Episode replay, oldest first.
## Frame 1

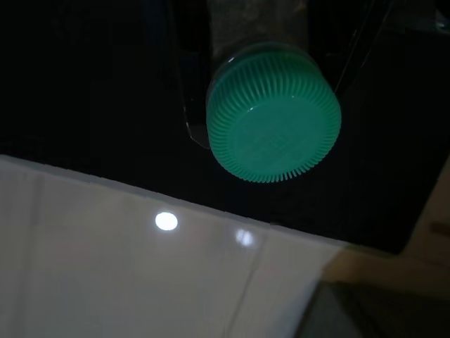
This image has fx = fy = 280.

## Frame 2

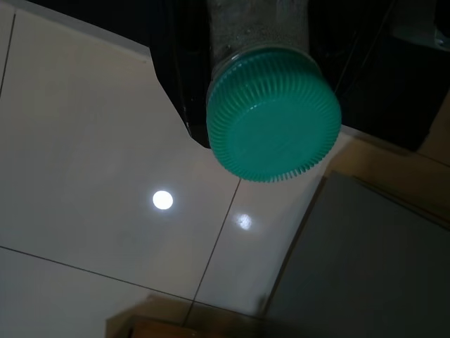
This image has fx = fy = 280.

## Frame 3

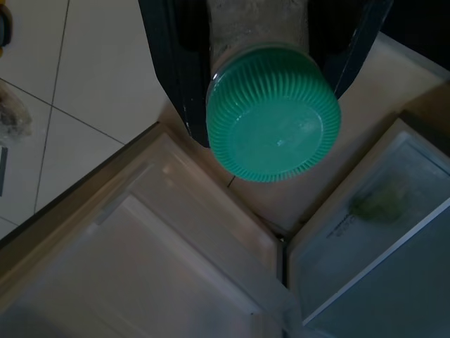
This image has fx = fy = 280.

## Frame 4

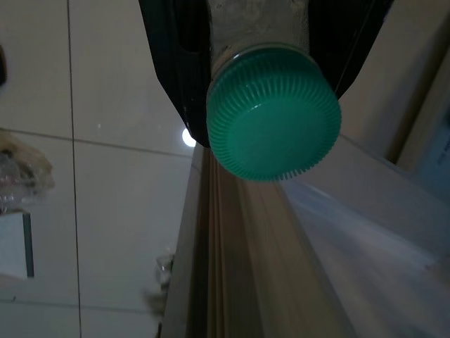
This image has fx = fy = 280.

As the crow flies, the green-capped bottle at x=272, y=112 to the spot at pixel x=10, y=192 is 32.5 inches.
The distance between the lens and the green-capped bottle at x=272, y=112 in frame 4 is 2.5 inches.
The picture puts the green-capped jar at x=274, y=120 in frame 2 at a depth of 2.5 inches.
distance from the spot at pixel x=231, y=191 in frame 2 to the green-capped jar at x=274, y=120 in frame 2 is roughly 26.0 inches
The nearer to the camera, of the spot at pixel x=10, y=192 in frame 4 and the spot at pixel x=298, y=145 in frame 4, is the spot at pixel x=298, y=145 in frame 4.
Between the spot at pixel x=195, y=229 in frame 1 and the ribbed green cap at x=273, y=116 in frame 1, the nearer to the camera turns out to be the ribbed green cap at x=273, y=116 in frame 1.
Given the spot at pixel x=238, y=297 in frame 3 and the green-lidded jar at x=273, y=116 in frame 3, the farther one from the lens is the spot at pixel x=238, y=297 in frame 3.
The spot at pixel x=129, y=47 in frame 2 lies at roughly 24.2 inches from the camera.
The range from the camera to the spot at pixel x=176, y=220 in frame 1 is 26.9 inches.
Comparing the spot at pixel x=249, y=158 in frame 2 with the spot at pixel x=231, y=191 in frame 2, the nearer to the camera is the spot at pixel x=249, y=158 in frame 2.
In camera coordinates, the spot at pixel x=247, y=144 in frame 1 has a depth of 2.7 inches.
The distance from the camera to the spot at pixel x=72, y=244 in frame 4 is 32.7 inches.
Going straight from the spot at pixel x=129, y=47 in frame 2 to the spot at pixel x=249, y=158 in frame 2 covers 25.5 inches.
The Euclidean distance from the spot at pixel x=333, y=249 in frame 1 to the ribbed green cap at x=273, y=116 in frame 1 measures 31.1 inches.
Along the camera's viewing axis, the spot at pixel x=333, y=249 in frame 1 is 30.2 inches out.
